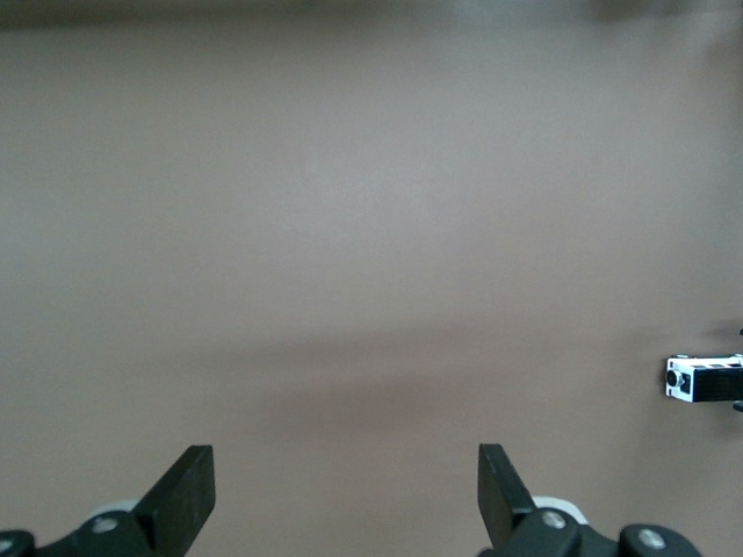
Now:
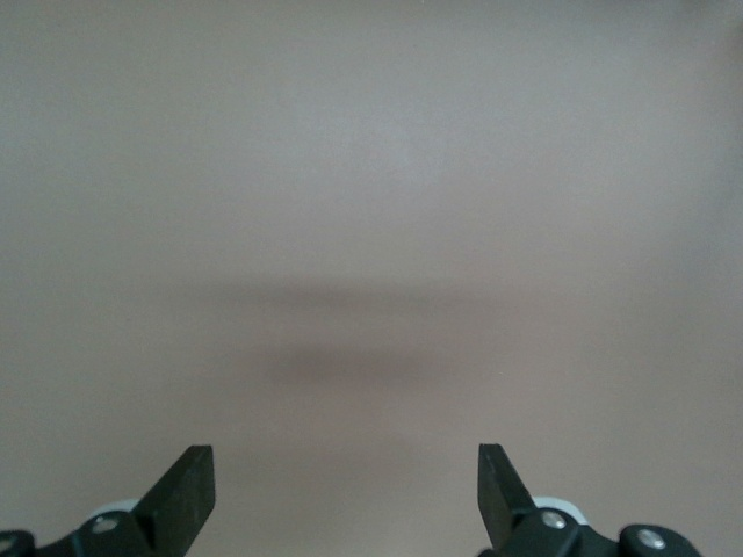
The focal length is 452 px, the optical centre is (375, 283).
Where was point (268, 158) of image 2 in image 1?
[300, 230]
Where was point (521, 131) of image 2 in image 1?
[528, 173]
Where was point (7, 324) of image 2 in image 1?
[70, 421]
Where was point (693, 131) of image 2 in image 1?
[684, 150]
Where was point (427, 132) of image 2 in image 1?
[442, 186]
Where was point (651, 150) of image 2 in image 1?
[649, 172]
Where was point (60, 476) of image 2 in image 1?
out of view
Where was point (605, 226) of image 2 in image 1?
[620, 247]
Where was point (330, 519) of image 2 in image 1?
out of view
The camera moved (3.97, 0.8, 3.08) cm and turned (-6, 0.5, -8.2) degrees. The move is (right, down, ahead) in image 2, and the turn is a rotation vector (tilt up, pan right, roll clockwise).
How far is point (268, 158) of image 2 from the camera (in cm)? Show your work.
In image 1: (300, 230)
Lens distortion: small
Corrected for the turn = (300, 230) rotated by (6, -0.5, 8.2) degrees = (306, 171)
Disparity in x = 306 - 268 = 38 px
Pixels from centre = 306 - 375 = -69 px
Depth = (focal length * move right - pixels from centre * move ahead) / disparity = (452 * 3.97 - (-69) * 3.08) / 38 = (1794.44 - (-212.52)) / 38 = 2006.96 / 38 = 52.8 cm
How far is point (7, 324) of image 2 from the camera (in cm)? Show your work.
In image 1: (70, 421)
Lens distortion: small
Corrected for the turn = (70, 421) rotated by (6, -0.5, 8.2) degrees = (58, 328)
Disparity in x = 58 - 7 = 51 px
Pixels from centre = 58 - 375 = -317 px
Depth = (focal length * move right - pixels from centre * move ahead) / disparity = (452 * 3.97 - (-317) * 3.08) / 51 = (1794.44 - (-976.36)) / 51 = 2770.8 / 51 = 54.3 cm
